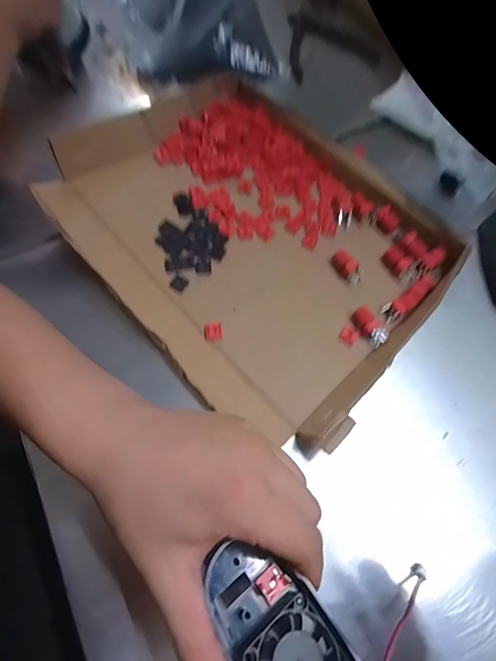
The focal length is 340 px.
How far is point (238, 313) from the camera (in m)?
0.293
